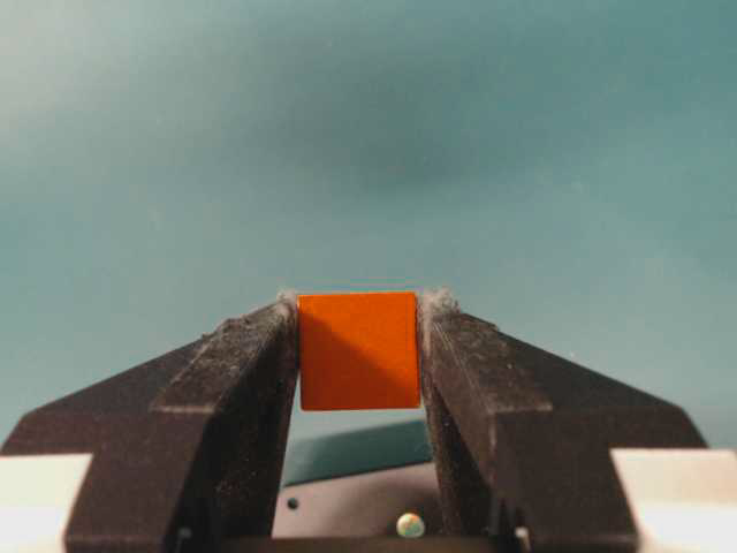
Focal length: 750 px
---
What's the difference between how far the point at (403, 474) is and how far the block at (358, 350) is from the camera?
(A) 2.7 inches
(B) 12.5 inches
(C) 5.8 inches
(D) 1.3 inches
C

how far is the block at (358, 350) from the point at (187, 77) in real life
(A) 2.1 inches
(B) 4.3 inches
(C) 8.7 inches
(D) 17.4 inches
C

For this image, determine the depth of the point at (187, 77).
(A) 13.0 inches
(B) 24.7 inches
A

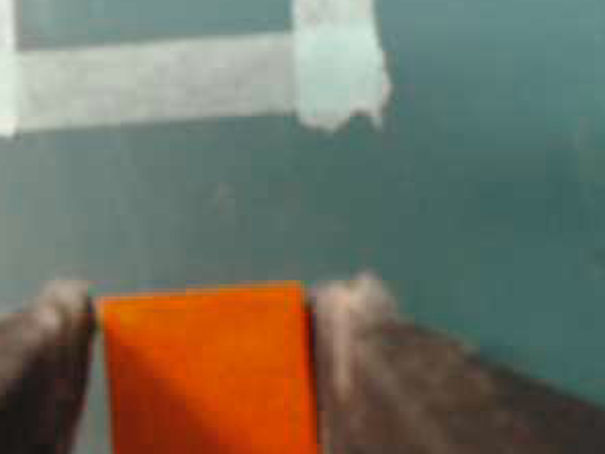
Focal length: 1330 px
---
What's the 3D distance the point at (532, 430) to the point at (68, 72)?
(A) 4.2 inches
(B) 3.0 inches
A

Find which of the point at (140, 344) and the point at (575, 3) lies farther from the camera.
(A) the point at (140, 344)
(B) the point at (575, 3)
B

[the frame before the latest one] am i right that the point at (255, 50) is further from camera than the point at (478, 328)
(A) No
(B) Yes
B

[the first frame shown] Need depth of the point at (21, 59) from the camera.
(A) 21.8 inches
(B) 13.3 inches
B

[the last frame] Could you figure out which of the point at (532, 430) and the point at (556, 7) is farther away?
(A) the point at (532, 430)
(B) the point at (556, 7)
B

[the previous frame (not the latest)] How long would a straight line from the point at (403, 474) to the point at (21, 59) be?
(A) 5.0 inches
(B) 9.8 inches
B

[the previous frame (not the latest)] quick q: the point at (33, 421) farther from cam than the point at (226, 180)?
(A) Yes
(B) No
B

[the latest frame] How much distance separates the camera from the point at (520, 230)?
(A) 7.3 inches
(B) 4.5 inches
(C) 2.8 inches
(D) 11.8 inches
A

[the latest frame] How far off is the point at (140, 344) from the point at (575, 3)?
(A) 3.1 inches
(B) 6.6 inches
A

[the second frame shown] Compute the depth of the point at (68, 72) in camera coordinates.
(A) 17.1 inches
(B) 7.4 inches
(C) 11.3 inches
B

